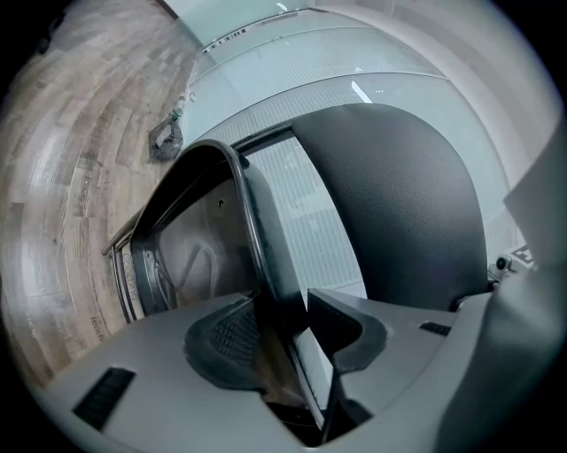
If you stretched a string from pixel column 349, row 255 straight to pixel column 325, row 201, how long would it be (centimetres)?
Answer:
About 26.0cm
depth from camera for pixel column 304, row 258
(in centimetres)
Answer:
About 58.4cm
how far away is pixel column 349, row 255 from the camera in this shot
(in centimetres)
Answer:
About 54.2cm
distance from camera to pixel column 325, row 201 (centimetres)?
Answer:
About 57.4cm
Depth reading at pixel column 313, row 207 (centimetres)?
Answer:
About 58.4cm
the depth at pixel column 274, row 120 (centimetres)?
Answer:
About 62.2cm
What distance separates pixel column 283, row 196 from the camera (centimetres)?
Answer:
About 61.6cm
